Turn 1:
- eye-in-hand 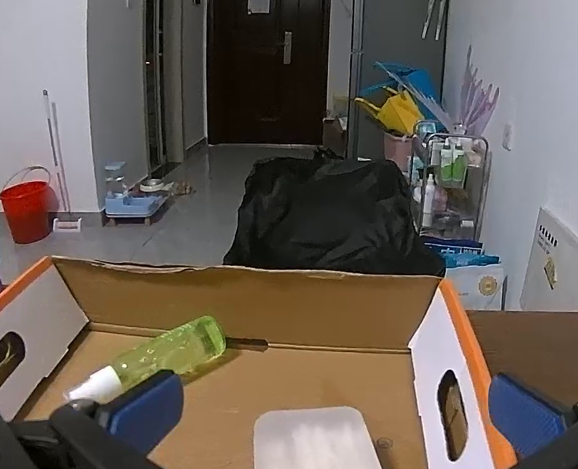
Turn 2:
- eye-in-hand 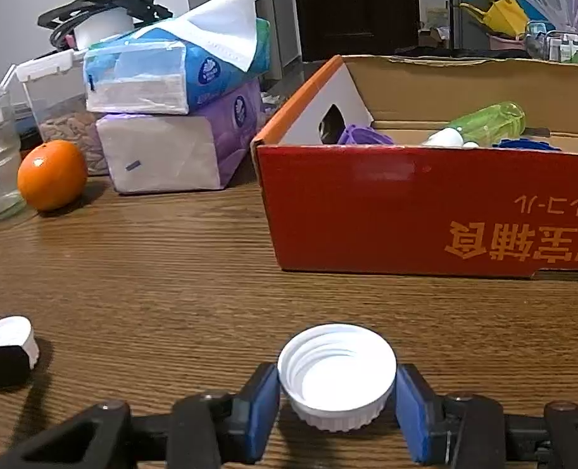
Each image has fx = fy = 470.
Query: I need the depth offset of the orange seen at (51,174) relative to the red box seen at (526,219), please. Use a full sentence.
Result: Along the viewing axis, the orange seen at (51,174) lies beyond the red box seen at (526,219) by 0.16 metres.
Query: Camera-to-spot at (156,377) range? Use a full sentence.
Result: The range from the camera to the spot at (156,377) is 0.19 metres.
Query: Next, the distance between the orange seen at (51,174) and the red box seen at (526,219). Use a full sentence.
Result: The distance of the orange seen at (51,174) from the red box seen at (526,219) is about 0.34 metres.
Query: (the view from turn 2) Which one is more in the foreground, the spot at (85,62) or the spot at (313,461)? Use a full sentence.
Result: Of the spot at (85,62) and the spot at (313,461), the camera is closer to the spot at (313,461).
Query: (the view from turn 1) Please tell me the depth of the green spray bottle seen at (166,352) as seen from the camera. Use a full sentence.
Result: The green spray bottle seen at (166,352) lies at roughly 0.32 metres from the camera.
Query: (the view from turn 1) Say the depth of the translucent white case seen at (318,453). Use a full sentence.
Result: Seen from the camera, the translucent white case seen at (318,453) lies at a depth of 0.22 metres.
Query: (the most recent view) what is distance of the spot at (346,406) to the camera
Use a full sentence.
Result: The camera sees the spot at (346,406) at a depth of 0.13 metres.
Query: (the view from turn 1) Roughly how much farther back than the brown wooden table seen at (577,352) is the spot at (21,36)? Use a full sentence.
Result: The spot at (21,36) sits deeper in the scene than the brown wooden table seen at (577,352), by 1.88 metres.
